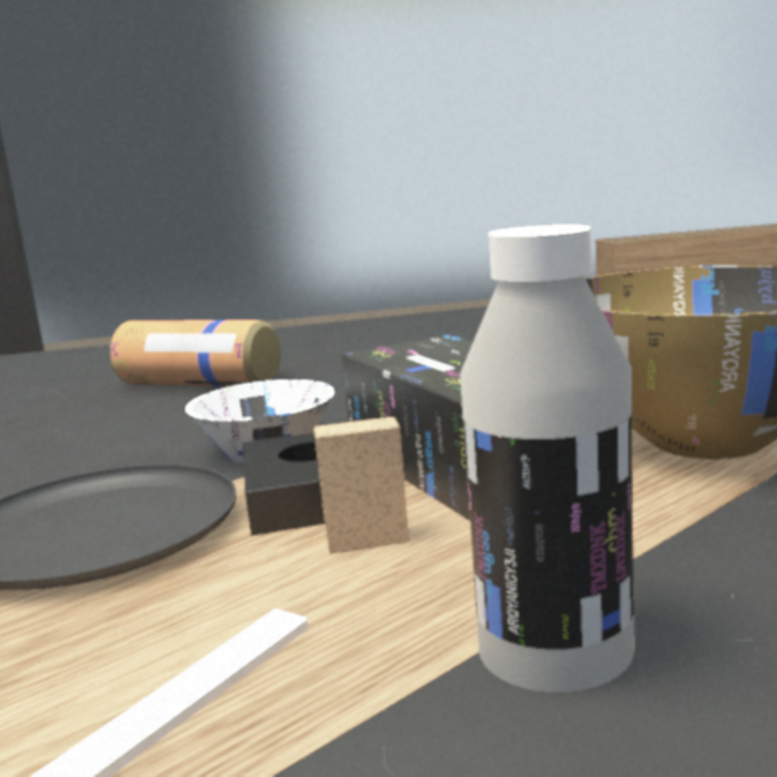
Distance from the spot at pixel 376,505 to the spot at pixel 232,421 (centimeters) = 13.8
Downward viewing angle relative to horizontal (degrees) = 15
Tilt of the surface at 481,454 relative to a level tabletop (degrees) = 90
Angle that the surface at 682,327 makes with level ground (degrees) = 84
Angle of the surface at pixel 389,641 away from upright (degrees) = 90
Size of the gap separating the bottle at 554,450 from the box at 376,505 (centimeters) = 7.6
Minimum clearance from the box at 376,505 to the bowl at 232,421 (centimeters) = 10.6
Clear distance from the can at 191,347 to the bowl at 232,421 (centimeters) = 10.1
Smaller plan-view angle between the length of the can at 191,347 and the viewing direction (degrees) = 65
